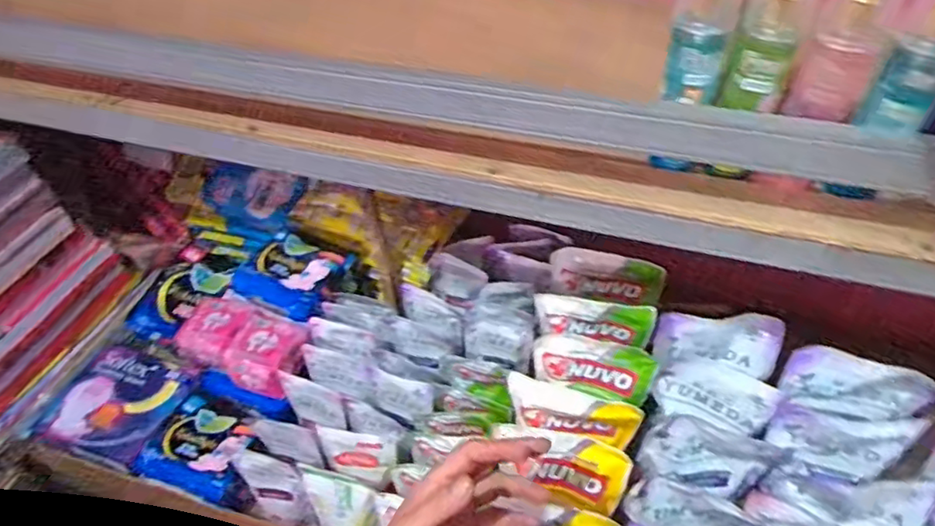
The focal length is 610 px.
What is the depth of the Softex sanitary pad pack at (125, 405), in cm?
76.5
